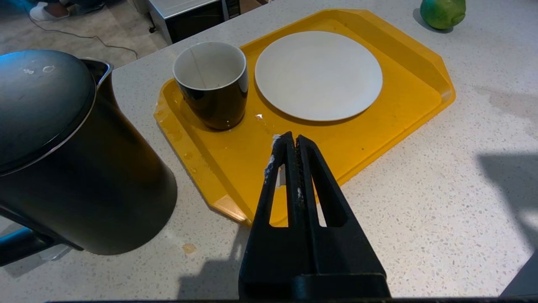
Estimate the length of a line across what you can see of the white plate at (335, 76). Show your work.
Physical size ≈ 20.6 cm
Opposite edges: (254, 76), (382, 76)
Size in the image = 382 − 254 = 128 px
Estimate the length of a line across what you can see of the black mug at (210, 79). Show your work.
Physical size ≈ 11.5 cm
Opposite edges: (207, 42), (215, 129)
Size in the image = √((215 − 207)² + (129 − 42)²) = 87 px
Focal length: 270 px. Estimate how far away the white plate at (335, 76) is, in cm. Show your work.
Distance = focal length × physical size / size in the image = 270 × 20.6 / 128 = 43.5 cm
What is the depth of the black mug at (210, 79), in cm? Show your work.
Distance = focal length × physical size / size in the image = 270 × 11.5 / 87 = 35.7 cm
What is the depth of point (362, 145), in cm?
38.9
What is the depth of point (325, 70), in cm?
45.9
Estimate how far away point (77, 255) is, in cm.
31.5
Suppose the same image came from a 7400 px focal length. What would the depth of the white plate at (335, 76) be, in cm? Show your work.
Distance = focal length × physical size / size in the image = 7400 × 20.6 / 128 = 1190.9 cm
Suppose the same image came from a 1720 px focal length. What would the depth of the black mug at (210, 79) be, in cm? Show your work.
Distance = focal length × physical size / size in the image = 1720 × 11.5 / 87 = 227.4 cm
